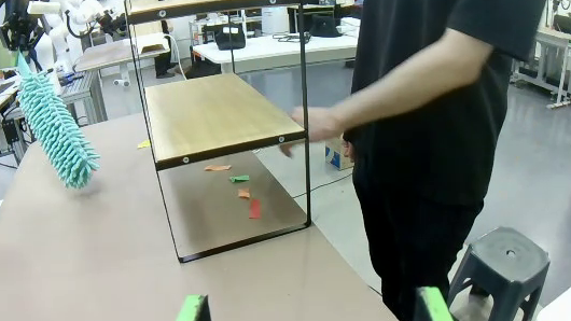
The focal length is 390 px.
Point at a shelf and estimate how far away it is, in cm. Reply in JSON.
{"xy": [211, 114], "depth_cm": 60.5}
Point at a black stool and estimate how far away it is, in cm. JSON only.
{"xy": [502, 259], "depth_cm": 108.1}
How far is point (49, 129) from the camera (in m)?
0.68
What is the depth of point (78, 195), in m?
0.72
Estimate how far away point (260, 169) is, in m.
0.78
